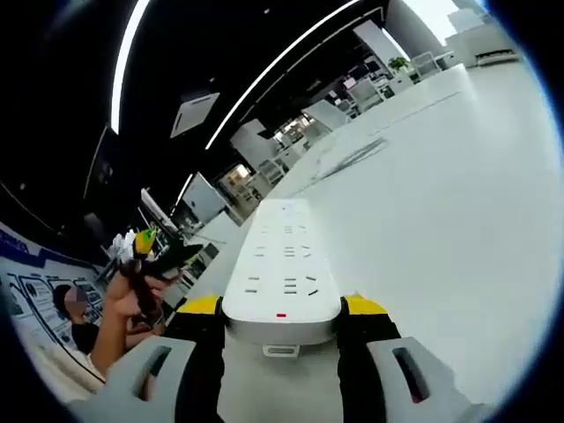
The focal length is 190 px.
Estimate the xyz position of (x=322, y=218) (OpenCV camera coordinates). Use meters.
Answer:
(0.059, 0.007, 0.259)

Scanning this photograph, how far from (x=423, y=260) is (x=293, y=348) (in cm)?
10.1

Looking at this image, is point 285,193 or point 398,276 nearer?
point 398,276

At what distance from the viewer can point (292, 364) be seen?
100mm

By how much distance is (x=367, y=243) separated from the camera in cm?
15.6

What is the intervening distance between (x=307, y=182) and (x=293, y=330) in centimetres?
42.6

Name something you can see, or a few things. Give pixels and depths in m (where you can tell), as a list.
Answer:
- long white plastic power strip (283, 264): 0.132 m
- pale grey table (458, 194)

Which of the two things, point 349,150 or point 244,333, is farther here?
point 349,150

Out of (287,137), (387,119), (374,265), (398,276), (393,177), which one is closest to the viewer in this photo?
(398,276)

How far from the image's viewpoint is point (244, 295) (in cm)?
10.1

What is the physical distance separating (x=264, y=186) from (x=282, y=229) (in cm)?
431.4

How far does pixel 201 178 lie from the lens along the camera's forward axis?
227.2 centimetres

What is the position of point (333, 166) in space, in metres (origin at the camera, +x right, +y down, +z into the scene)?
(0.131, -0.121, 0.443)

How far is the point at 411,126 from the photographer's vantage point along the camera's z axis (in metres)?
0.287

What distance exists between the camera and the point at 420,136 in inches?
8.95

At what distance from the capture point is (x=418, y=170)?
0.173 metres

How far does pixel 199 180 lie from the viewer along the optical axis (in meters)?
2.323

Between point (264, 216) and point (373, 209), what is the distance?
0.424 feet
